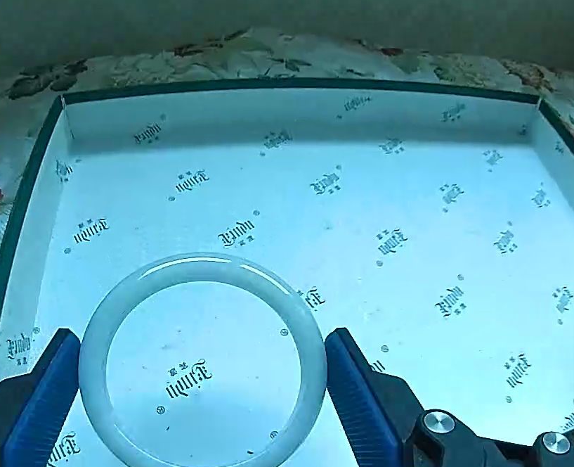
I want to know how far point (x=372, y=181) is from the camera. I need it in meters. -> 0.242m
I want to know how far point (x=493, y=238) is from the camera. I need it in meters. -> 0.227m
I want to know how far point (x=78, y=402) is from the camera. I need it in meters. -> 0.145m
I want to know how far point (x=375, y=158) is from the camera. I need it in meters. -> 0.255m
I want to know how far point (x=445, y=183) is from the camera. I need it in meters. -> 0.250m
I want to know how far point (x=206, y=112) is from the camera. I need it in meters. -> 0.242m
